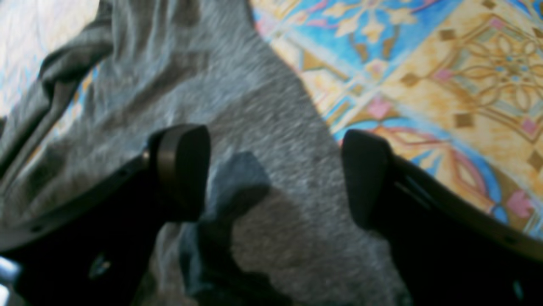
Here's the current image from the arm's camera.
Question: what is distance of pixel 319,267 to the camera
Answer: Close to 10.3 cm.

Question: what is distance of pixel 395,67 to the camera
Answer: Close to 13.0 cm.

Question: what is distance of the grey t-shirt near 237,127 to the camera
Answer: Close to 14.8 cm.

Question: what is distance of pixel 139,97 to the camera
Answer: Close to 15.6 cm.

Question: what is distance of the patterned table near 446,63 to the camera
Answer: Close to 12.2 cm.

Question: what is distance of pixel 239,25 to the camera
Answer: Close to 17.7 cm.

